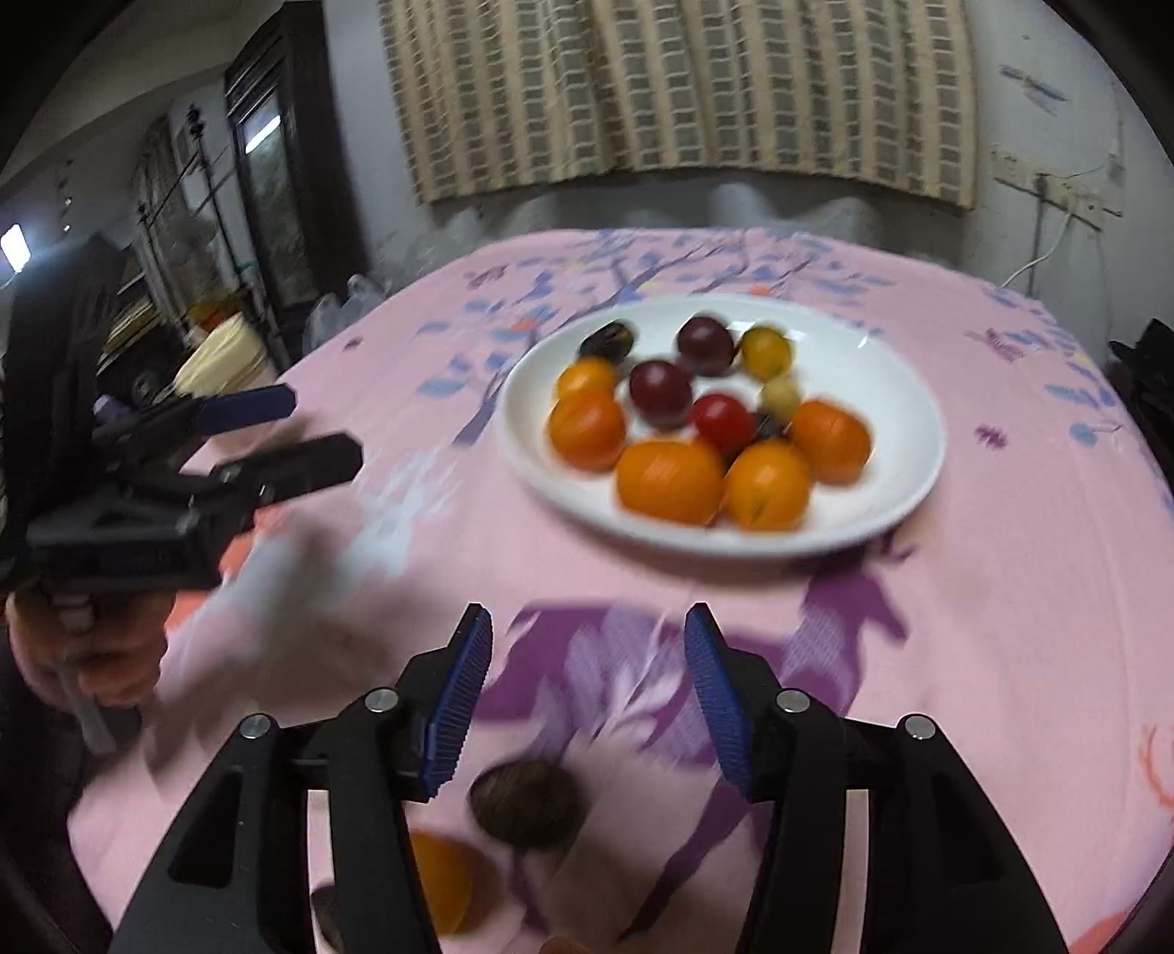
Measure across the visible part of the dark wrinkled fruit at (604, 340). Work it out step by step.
Real span: about 3.0 cm
Endpoints: (586, 337), (632, 346)
Span in pixels = sqrt((632 - 586)^2 + (346 - 337)^2) = 47 px
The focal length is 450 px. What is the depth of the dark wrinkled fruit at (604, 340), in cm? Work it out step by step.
Depth = focal length * real span / span in pixels = 450 * 3.0 / 47 = 28.7 cm
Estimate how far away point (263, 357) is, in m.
0.28
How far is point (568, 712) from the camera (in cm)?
15.4
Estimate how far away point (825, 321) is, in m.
0.28
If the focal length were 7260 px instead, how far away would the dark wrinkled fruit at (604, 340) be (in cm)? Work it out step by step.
Depth = focal length * real span / span in pixels = 7260 * 3.0 / 47 = 463.4 cm
